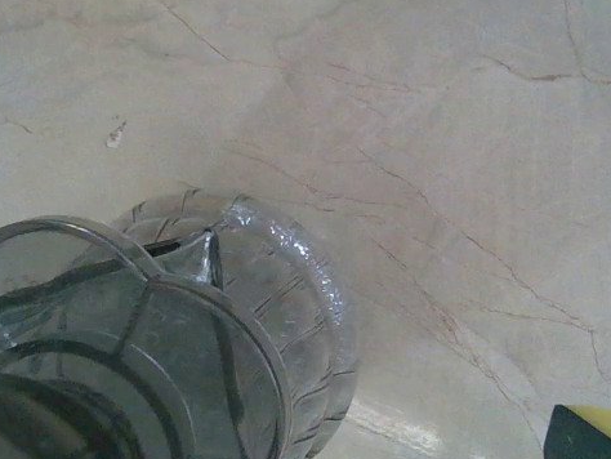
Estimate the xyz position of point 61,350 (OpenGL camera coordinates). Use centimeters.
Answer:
(-4.8, -2.4, -9.7)

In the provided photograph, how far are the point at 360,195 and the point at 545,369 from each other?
92 millimetres

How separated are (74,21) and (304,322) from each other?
5.79 inches

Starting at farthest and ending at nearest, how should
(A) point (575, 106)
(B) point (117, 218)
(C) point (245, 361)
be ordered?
(B) point (117, 218) → (A) point (575, 106) → (C) point (245, 361)

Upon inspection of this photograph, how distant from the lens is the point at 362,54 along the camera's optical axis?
0.18 meters

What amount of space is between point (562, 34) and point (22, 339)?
182mm

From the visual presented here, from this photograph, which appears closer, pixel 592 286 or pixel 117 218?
pixel 592 286

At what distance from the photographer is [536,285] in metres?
0.18

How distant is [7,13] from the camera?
200 mm

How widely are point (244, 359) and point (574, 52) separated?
152 mm

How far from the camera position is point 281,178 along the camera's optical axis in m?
0.19

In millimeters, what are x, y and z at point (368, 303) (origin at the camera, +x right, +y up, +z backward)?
(23, -28, -190)

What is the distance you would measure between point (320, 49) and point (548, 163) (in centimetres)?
8.9

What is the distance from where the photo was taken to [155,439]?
0.09m

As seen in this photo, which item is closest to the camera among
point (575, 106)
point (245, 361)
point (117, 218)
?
point (245, 361)

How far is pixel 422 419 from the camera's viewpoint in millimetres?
191

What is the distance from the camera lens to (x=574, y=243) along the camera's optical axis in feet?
0.58

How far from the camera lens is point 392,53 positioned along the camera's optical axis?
0.589 feet

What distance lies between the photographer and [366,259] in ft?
0.62

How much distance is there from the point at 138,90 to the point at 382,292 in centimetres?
12.1

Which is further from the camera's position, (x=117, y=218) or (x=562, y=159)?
(x=117, y=218)

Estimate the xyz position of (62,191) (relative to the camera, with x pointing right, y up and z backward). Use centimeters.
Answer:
(-9.9, 1.5, -20.4)
